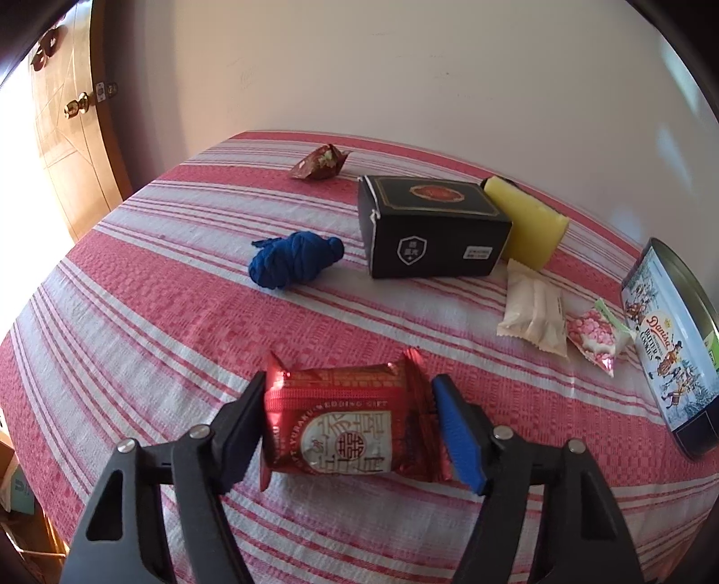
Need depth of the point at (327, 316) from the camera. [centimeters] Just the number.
14.4
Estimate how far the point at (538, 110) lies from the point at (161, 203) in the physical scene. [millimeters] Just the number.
520
